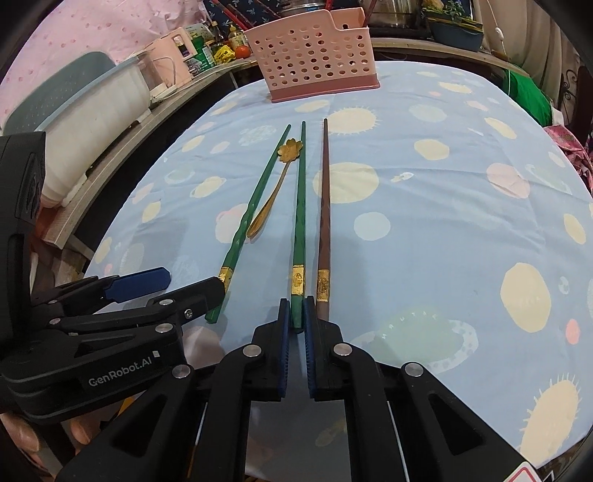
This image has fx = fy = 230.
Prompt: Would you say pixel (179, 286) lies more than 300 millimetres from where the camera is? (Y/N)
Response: N.

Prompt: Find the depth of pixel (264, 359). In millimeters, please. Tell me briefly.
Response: Approximately 73 millimetres.

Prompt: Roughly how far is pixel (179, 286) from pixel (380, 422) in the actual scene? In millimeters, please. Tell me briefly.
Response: About 168 millimetres, straight-line.

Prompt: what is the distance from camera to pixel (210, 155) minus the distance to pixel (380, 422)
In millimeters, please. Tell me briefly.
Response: 234 millimetres more distance.

